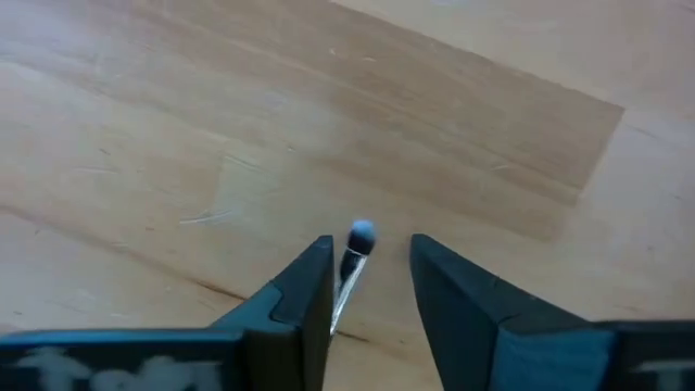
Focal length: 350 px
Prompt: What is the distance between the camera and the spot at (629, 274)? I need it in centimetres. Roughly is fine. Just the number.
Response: 10

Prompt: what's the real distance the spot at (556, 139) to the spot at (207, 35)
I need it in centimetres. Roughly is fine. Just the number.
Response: 10

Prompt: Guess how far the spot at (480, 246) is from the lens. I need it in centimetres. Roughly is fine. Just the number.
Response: 10

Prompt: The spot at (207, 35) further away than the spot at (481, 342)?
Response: yes

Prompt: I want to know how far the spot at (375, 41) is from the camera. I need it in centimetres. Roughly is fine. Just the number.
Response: 9

